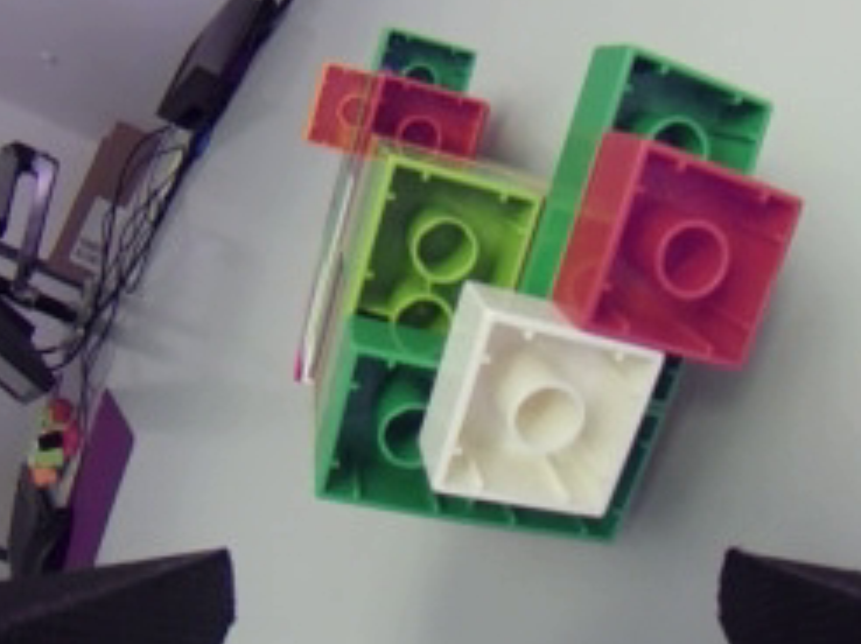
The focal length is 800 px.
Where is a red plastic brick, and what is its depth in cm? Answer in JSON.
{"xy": [677, 246], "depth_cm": 13.0}
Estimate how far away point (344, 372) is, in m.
0.146
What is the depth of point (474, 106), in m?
0.235
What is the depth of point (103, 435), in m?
0.733
